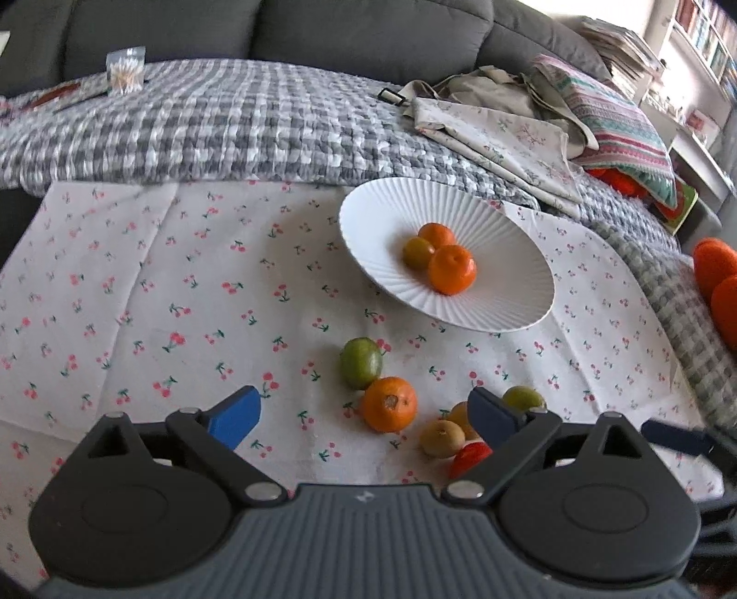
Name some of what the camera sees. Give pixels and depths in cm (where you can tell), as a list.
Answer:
- striped pillow (617,115): 51.3 cm
- cherry-print cloth (137,299): 22.7 cm
- grey checked blanket (230,125): 33.8 cm
- white ribbed plate (506,230): 34.9 cm
- clear packet (124,68)

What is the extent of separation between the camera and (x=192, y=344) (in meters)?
0.217

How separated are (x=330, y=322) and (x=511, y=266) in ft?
0.641

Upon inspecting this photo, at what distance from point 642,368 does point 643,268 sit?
0.181 m

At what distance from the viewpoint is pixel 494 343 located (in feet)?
0.922

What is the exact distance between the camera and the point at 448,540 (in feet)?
0.151

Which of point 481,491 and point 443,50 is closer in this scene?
point 481,491

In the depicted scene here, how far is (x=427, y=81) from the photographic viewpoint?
702mm

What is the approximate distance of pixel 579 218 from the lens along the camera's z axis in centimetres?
45.8

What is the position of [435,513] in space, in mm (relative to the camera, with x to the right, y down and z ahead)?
(13, 37, 53)

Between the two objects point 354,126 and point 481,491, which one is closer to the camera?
point 481,491

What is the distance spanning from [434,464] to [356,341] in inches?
3.73

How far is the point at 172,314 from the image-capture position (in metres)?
0.229

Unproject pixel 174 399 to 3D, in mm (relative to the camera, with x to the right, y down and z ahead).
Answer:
(-121, 57, 189)

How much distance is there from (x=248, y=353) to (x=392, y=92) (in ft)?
1.830

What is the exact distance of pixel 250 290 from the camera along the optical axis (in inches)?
10.25

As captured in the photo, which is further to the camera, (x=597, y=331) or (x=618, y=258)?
(x=618, y=258)

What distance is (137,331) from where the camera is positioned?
0.210 metres
